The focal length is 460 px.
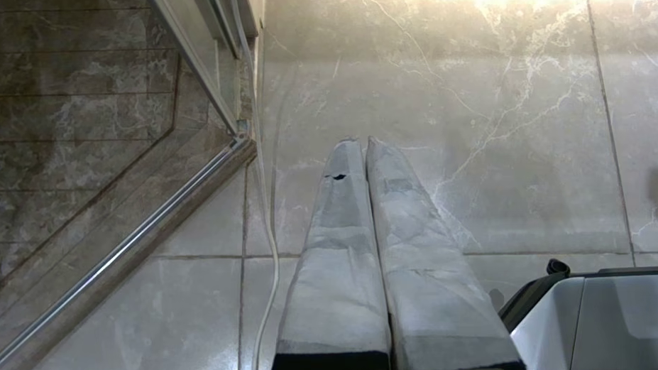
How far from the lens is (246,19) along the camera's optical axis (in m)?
0.67

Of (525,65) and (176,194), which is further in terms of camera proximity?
(525,65)

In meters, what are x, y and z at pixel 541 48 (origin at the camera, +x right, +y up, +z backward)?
(0.353, 0.228, -0.768)

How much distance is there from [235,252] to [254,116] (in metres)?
0.21

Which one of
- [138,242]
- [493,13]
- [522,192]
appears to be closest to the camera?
[138,242]

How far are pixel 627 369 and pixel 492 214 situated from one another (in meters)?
0.30

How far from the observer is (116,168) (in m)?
0.68

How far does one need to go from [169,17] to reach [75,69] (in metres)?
0.43

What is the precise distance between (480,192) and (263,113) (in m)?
0.36

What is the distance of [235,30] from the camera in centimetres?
66.4

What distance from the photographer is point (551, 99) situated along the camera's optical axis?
745 mm

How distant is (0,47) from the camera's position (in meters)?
0.72

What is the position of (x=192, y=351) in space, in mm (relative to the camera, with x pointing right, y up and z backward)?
(-194, -232, -636)

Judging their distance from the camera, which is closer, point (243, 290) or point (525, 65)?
point (243, 290)

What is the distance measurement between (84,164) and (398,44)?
1.752 ft

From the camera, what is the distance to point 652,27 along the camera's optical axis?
30.64 inches

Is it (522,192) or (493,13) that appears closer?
(522,192)

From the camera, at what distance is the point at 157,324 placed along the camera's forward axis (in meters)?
0.64

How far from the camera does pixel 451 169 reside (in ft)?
2.35

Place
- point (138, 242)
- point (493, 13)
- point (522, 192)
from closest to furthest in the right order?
1. point (138, 242)
2. point (522, 192)
3. point (493, 13)

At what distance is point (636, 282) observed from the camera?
17.19 inches

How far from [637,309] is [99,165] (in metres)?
0.69

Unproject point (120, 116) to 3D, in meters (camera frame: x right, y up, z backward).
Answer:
(-0.328, 0.107, -0.702)
